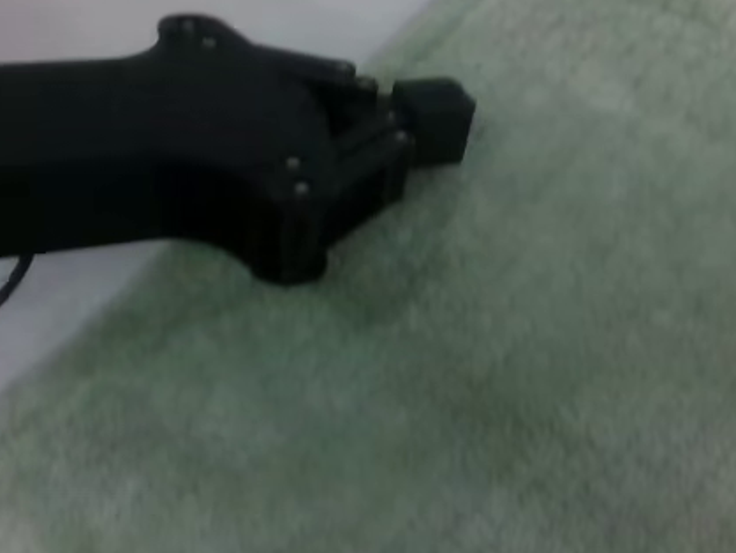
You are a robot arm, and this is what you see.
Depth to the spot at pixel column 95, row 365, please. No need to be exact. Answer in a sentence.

It's 0.28 metres away.

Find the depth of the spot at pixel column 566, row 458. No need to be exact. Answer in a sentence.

It's roughly 0.25 metres from the lens.

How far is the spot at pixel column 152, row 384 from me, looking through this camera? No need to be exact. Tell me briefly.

Depth: 0.28 metres.

